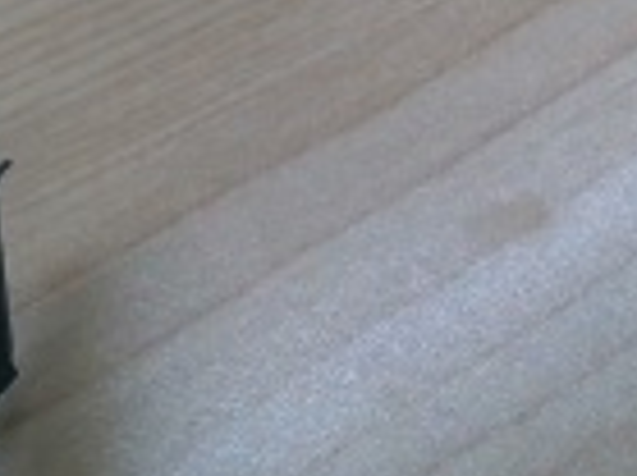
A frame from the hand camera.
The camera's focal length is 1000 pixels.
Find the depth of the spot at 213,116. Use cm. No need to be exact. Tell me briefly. 12 cm.
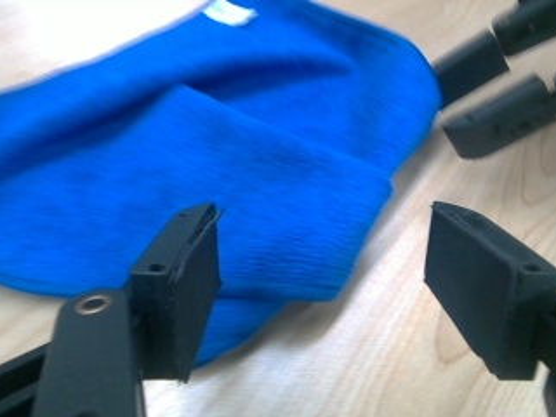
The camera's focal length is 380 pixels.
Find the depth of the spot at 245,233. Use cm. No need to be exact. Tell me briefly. 15 cm.
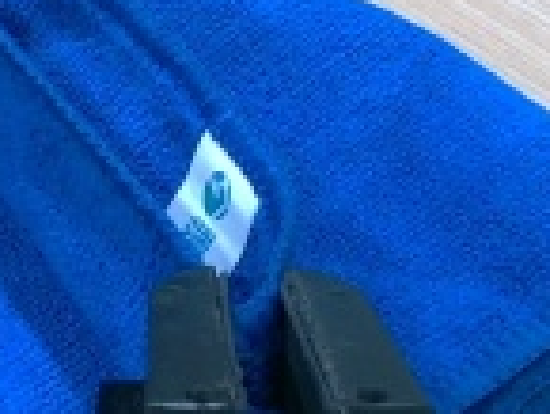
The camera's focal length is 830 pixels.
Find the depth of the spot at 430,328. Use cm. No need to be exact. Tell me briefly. 14 cm.
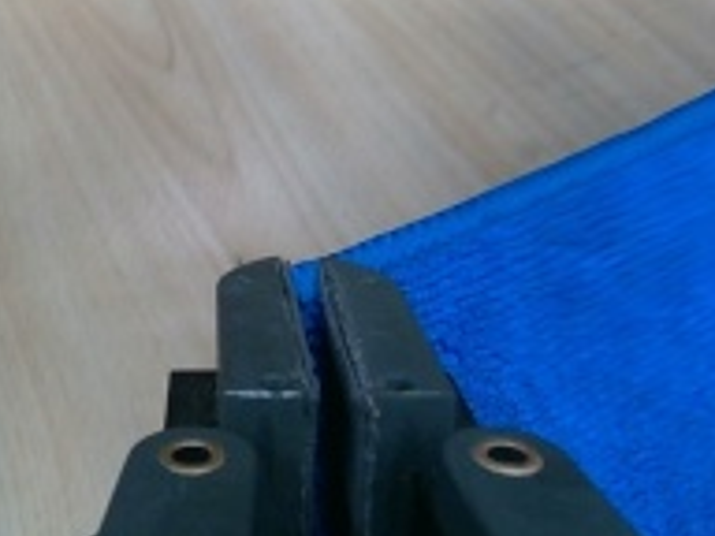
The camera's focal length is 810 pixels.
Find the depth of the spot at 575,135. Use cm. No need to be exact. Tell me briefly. 22 cm.
